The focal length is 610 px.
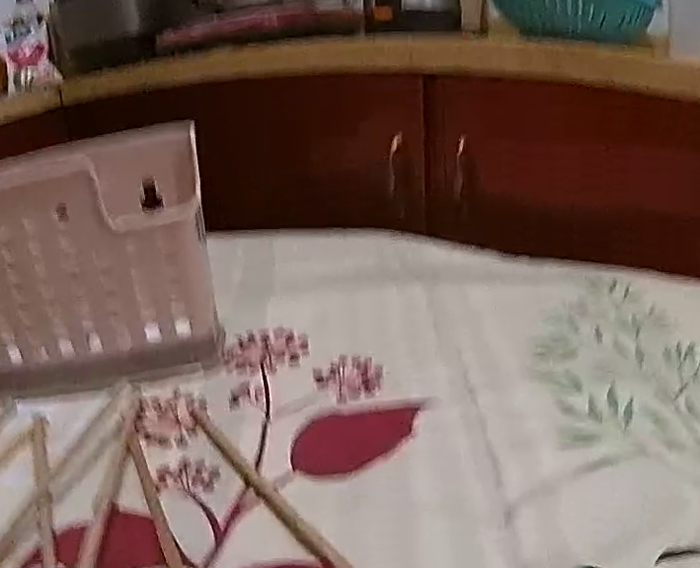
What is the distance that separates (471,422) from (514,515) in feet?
0.233

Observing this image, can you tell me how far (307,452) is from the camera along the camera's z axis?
0.294 metres

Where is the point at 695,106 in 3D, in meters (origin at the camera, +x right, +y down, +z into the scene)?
(0.347, -0.198, 0.533)

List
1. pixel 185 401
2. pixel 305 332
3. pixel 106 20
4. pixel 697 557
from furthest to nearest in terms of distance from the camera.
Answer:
1. pixel 106 20
2. pixel 305 332
3. pixel 185 401
4. pixel 697 557

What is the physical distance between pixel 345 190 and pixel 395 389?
1.560 ft

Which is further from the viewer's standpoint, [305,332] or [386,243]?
[386,243]

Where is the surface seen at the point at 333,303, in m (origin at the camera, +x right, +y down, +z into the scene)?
(-0.012, 0.014, 0.453)

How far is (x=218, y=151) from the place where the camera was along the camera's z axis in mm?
877

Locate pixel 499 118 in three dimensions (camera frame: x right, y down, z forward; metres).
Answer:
(0.165, -0.190, 0.654)

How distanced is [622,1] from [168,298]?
31.22 inches

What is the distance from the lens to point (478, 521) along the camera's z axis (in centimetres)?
24.4

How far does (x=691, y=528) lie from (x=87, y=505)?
0.288 m

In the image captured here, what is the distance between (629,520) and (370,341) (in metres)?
0.205

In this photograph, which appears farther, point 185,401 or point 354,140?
point 354,140

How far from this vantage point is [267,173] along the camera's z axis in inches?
33.14

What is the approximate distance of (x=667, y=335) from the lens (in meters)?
0.392

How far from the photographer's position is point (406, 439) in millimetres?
300

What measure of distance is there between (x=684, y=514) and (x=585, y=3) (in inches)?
30.96

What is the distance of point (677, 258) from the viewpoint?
604 millimetres

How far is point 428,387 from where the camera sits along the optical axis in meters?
0.342

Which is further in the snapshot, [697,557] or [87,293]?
[87,293]

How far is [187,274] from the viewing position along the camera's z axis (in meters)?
0.347

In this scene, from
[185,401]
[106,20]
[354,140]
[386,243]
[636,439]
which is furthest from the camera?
[106,20]
